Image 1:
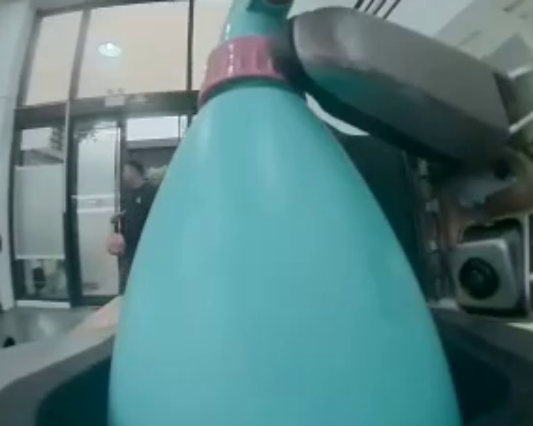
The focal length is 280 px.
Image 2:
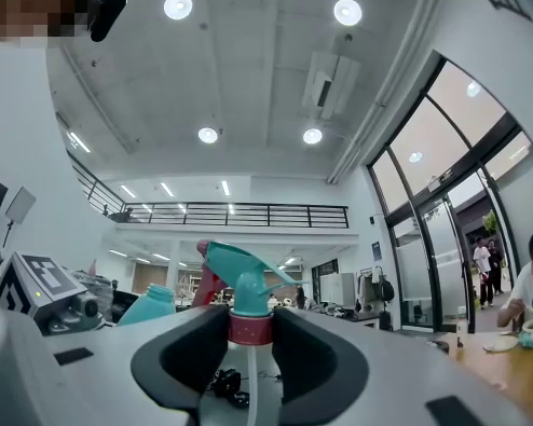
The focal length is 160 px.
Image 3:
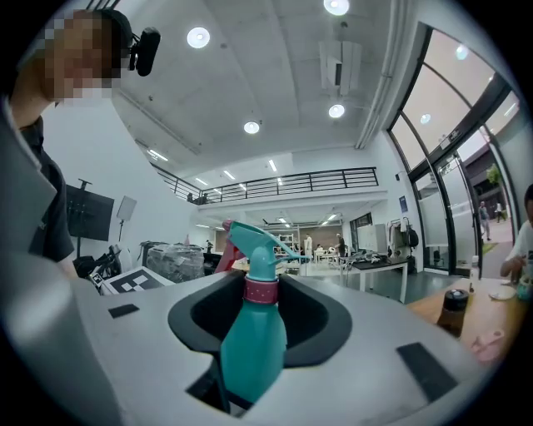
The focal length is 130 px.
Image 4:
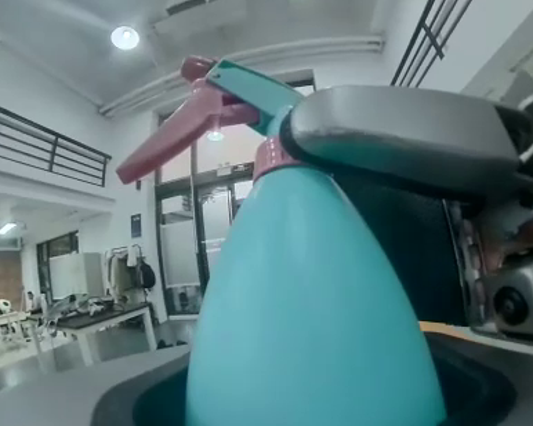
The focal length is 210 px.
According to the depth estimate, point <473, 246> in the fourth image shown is 66 mm from the camera.
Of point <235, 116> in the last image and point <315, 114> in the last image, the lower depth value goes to point <315, 114> in the last image.
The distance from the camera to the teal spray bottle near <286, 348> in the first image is 51 mm.
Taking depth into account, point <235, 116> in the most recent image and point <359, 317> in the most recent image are 146 mm apart.
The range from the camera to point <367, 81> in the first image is 75 mm.
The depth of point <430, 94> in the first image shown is 74 mm.
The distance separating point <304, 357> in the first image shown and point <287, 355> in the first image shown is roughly 3 mm.
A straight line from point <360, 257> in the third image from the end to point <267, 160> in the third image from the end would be 3960 mm long.
